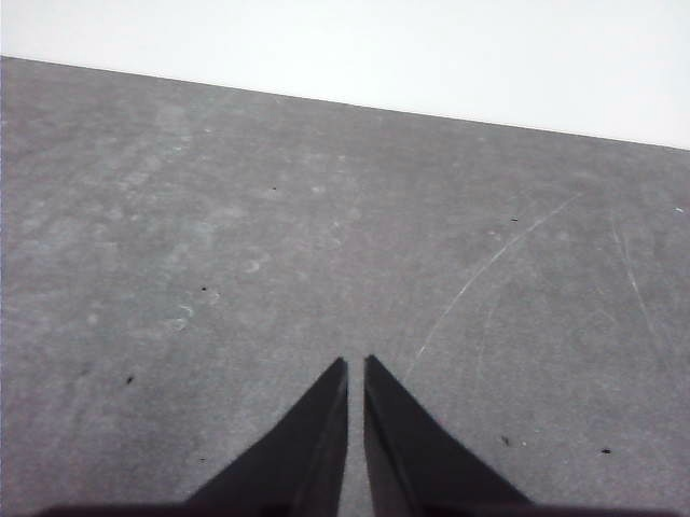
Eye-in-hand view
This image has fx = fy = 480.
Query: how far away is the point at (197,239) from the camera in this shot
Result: 36.6 cm, roughly.
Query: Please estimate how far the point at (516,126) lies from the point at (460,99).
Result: Approximately 9.3 cm.
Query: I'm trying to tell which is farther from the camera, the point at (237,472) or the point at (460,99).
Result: Looks like the point at (460,99).
